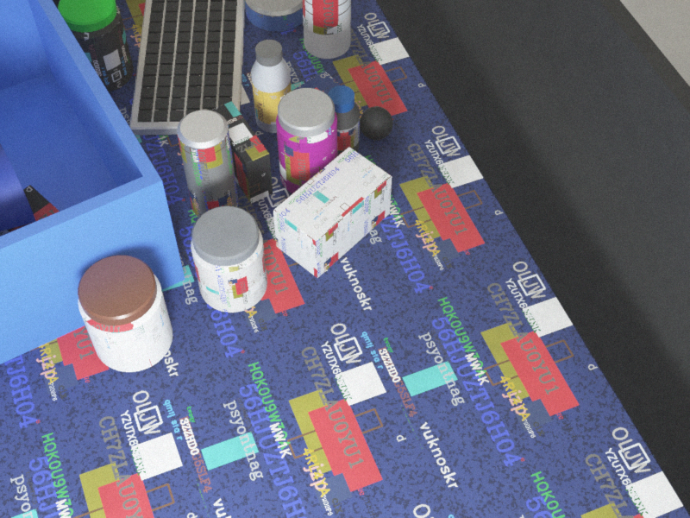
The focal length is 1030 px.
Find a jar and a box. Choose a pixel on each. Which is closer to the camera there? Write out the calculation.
Jar: at (125, 312), depth ≈ 96.7 cm
Box: at (247, 155), depth ≈ 112.0 cm
Compare the depths: 96.7 < 112.0
Answer: jar
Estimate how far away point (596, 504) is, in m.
0.970
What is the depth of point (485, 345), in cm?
106.7
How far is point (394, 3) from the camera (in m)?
1.684
